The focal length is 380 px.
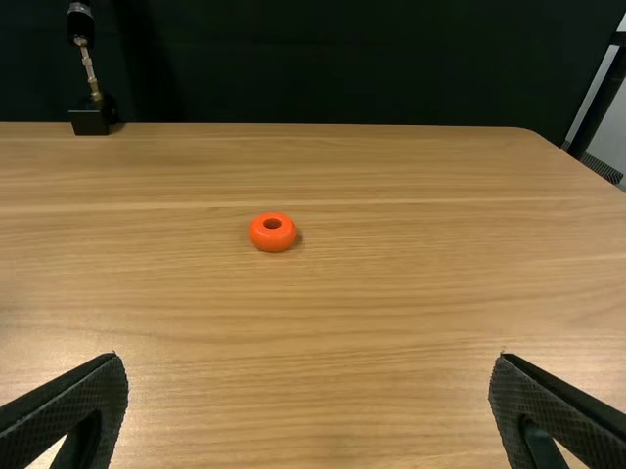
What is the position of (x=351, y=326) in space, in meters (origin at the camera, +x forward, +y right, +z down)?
(0.287, 0.034, 0.069)

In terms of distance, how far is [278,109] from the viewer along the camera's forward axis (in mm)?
712

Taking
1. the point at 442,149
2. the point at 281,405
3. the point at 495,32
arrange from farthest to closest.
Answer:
the point at 495,32, the point at 442,149, the point at 281,405

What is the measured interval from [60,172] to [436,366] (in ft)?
1.499

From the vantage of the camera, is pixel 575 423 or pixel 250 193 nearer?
pixel 575 423

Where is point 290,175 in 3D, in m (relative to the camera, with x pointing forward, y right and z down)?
(0.468, -0.019, -0.075)

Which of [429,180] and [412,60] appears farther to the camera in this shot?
[412,60]

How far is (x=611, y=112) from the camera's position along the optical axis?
5.487ft

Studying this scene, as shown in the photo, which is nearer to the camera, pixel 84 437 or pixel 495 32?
pixel 84 437

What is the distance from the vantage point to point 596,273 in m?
0.353

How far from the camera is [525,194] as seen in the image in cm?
46.4

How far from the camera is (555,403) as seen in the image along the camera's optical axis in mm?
70

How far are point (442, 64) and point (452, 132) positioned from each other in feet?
0.531

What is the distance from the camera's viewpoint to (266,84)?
684 millimetres

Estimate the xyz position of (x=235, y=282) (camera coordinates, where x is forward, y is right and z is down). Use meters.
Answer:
(0.317, -0.060, 0.039)

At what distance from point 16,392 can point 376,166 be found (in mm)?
425

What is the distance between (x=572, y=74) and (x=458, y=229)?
55.6cm

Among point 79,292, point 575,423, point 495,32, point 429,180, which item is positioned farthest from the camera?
point 495,32

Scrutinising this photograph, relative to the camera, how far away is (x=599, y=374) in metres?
0.264

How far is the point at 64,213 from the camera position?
38.1 centimetres

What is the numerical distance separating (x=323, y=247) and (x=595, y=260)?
0.877ft

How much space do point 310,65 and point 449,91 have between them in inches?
10.57

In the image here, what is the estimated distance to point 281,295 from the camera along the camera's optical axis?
309mm
